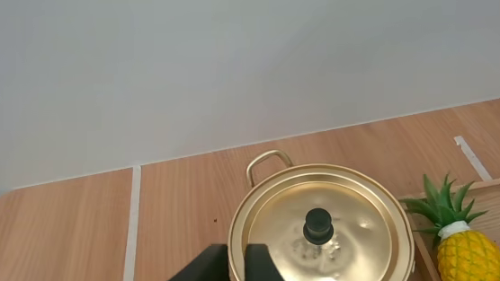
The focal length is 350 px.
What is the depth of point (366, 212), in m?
0.339
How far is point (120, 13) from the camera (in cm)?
33.0
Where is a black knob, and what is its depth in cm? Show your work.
Location: (319, 225)
Edges: (318, 207), (318, 245)
Size in pixels = 245 - 207 = 38 px
Real size ≈ 3.5 cm
Depth = focal length * real size / size in pixels = 350 * 3.5 / 38 = 32.2 cm
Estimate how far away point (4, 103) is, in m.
0.383
